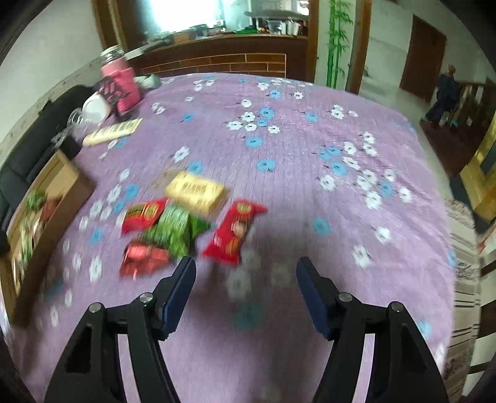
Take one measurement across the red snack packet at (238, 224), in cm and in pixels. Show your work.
True size ≈ 6.0 cm
Endpoints: (219, 260), (251, 201)
Apparent size = √((251 − 219)² + (260 − 201)²) = 67 px
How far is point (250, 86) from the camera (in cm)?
32.3
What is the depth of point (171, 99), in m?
0.34
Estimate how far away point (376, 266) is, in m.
0.14
